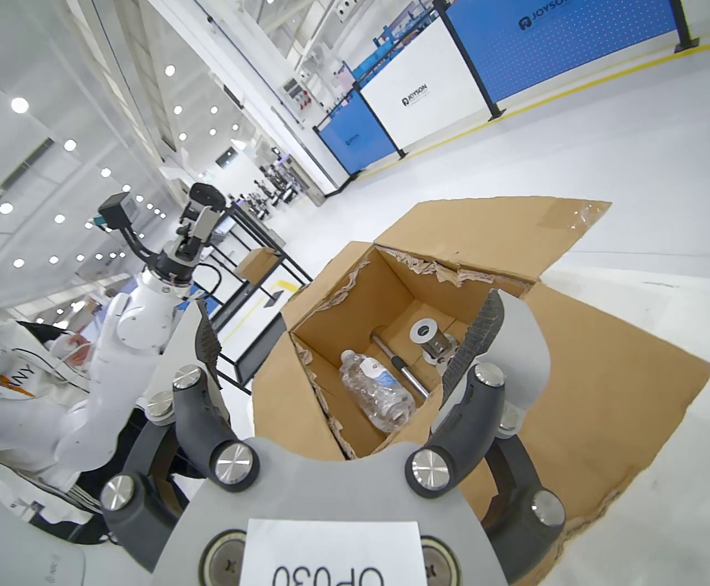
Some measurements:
Tell me the distance between the surface at (120,358) and the surface at (384,65).
3.76 metres.
If I'm looking through this camera, how far away is the surface at (427,65)?
2.61 metres.
Distance between the surface at (357,226) and the surface at (427,65) please
1.83 metres.
distance from camera to the surface at (120,358)?
0.42 metres.
